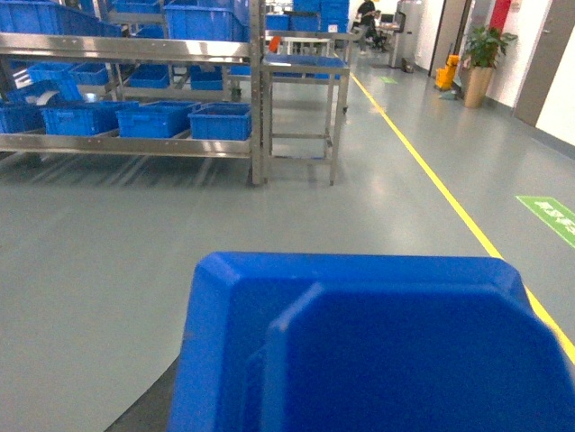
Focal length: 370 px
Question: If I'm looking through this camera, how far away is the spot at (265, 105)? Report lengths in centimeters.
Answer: Roughly 233.9 centimeters from the viewpoint.

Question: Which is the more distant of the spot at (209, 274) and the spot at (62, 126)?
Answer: The spot at (62, 126), by depth.

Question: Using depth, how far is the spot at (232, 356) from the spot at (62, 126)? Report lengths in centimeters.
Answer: Around 269.1 centimeters, point to point.

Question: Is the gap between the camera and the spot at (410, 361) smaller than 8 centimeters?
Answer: yes

